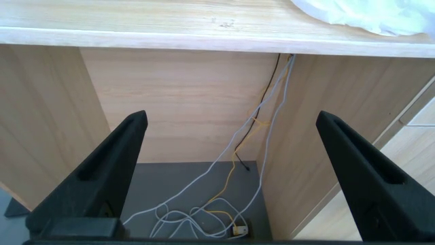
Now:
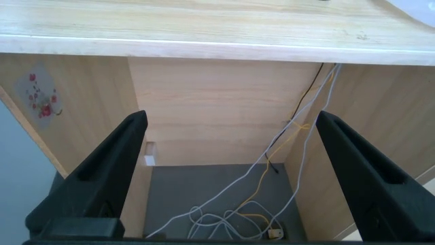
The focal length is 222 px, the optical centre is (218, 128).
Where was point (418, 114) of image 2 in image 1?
[350, 108]
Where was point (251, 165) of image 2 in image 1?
[222, 162]
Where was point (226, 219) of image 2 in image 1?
[192, 216]
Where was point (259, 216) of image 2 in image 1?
[224, 213]
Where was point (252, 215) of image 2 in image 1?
[217, 212]
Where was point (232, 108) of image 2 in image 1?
[192, 104]
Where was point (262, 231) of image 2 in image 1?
[226, 228]
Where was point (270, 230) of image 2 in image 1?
[234, 227]
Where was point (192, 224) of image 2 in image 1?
[156, 220]
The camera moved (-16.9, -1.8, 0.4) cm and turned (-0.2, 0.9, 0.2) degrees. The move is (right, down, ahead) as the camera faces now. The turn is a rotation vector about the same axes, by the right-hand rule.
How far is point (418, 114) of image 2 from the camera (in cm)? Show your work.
In image 1: (350, 108)
Lens distortion: small
With the camera's turn undone = (350, 108) rotated by (0.2, -0.9, -0.2) degrees = (345, 107)
Disparity in x = 345 - 418 = -73 px
Pixels from centre = 345 - 218 = 127 px
Depth = (focal length * move right - pixels from centre * move ahead) / disparity = (222 * (-16.9) - 127 * 0.4) / (-73) = (-3751.8 - 50.8) / (-73) = -3802.6 / (-73) = 52.1 cm
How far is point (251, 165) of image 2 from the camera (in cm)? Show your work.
In image 1: (222, 162)
Lens distortion: small
With the camera's turn undone = (222, 162) rotated by (0.2, -0.9, -0.2) degrees = (219, 161)
Disparity in x = 219 - 251 = -32 px
Pixels from centre = 219 - 218 = 1 px
Depth = (focal length * move right - pixels from centre * move ahead) / disparity = (222 * (-16.9) - 1 * 0.4) / (-32) = (-3751.8 - 0.4) / (-32) = -3752.2 / (-32) = 117.3 cm
